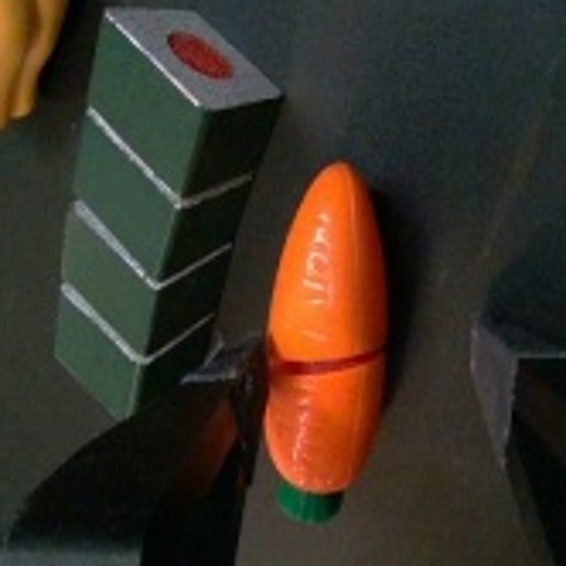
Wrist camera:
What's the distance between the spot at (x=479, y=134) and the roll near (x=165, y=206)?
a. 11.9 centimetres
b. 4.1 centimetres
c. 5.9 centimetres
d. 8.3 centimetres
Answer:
d.
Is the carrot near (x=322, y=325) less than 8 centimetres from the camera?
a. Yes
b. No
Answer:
b.
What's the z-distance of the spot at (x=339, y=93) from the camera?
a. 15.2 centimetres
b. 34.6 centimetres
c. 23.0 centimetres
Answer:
a.
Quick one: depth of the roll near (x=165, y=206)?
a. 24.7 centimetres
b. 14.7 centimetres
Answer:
b.
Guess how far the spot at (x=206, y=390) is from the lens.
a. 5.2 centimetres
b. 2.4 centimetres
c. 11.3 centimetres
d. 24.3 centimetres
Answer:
c.
